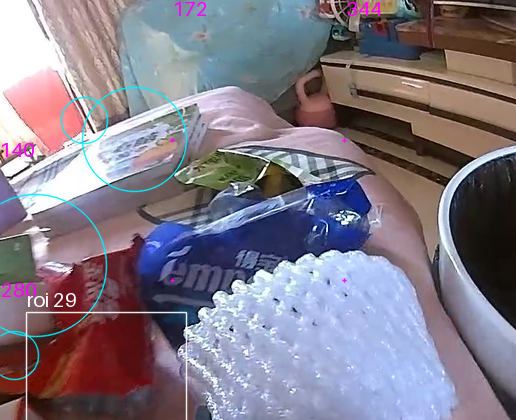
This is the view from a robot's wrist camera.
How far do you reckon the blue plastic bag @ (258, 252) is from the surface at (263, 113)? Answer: 0.362 m
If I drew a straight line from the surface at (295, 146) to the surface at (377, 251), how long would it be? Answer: 0.172 m
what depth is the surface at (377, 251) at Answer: 0.195 m
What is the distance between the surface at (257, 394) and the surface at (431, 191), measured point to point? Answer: 1.154 m
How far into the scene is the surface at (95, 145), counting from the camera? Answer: 0.497 m
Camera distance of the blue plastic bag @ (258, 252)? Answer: 0.163 m
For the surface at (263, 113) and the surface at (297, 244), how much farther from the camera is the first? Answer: 0.331 m
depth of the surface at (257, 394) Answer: 0.099 m
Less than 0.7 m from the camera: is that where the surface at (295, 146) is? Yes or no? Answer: yes
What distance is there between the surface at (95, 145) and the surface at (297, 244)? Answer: 0.414 m
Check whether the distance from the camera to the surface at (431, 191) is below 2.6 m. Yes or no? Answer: yes
